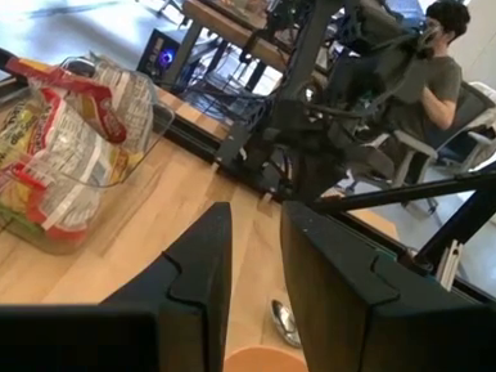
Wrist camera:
- the metal spoon alignment move from the tool axis (cm; positive means left and down): (-5.8, +30.6)
- the metal spoon distance along gripper axis (cm): 29.4
